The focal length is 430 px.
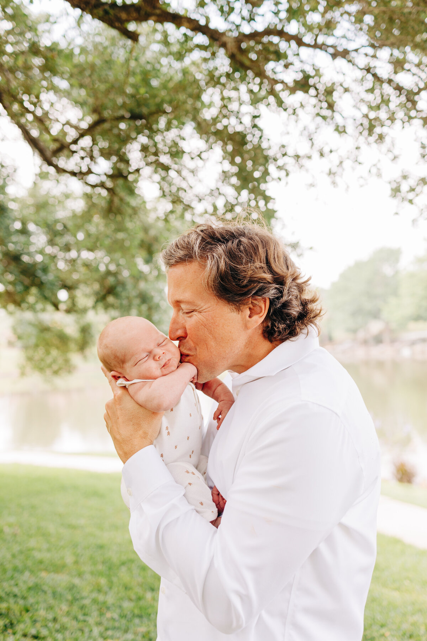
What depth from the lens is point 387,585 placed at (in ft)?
15.2

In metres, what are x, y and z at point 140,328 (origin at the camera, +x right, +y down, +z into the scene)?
(-0.33, 0.03, 1.97)

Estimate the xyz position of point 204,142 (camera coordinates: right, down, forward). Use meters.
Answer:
(-0.10, -1.99, 4.85)

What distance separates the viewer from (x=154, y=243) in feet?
24.7

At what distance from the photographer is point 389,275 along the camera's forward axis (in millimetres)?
31000

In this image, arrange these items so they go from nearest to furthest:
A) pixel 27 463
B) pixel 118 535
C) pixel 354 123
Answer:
pixel 354 123 < pixel 118 535 < pixel 27 463

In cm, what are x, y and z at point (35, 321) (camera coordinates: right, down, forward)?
(-415, 2, 1010)

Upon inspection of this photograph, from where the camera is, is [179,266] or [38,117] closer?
[179,266]

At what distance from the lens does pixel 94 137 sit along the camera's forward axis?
4.83 m

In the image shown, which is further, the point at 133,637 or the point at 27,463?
the point at 27,463

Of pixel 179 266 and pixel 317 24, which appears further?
pixel 317 24

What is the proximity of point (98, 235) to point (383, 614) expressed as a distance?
5953 mm

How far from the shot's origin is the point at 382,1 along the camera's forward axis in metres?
3.61

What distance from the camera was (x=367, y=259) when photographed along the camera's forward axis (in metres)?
31.9

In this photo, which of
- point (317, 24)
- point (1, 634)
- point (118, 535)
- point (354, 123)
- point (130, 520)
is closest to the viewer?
point (130, 520)

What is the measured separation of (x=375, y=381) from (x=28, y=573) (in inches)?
881

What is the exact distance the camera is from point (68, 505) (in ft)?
21.5

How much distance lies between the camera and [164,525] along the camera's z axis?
1.27 m

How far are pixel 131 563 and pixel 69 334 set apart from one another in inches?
253

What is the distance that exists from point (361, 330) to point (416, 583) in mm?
27259

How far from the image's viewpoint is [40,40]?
443 cm

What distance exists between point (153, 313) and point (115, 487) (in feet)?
10.5

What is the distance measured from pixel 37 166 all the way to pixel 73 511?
4.73 meters
